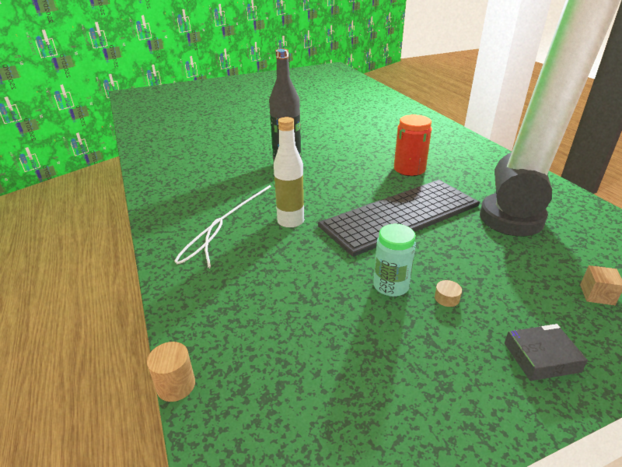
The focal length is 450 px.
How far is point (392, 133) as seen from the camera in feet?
4.573

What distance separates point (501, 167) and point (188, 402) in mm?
752

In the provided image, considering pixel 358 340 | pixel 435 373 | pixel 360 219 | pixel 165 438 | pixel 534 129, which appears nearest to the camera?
pixel 165 438

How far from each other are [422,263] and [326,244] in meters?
0.195

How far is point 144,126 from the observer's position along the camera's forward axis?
147.2 cm

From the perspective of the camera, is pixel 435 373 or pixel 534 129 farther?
pixel 534 129

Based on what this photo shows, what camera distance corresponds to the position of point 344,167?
1.204m

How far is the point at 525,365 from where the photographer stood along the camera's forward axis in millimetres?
644

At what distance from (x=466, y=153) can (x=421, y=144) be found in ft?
0.769

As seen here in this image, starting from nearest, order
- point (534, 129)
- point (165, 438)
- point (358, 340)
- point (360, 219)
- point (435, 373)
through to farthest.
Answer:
point (165, 438), point (435, 373), point (358, 340), point (534, 129), point (360, 219)

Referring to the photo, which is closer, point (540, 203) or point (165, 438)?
point (165, 438)

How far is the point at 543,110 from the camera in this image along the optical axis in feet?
2.658

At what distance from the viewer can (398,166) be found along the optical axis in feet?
3.791

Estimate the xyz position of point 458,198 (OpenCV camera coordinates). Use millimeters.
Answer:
(341, -82, 1031)

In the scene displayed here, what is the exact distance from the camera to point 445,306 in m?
0.766

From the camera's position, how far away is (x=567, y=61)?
2.473 feet

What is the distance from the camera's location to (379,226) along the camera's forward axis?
0.940 m

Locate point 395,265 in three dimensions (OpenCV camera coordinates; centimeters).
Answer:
(14.0, 5.4, 74.1)

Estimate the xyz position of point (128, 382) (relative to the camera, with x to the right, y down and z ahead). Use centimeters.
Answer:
(-70.9, 57.9, 173.2)

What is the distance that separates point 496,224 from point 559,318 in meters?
0.256

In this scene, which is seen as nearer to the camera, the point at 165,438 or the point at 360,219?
the point at 165,438

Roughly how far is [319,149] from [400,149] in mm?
268

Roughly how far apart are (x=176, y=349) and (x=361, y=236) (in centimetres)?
44.1
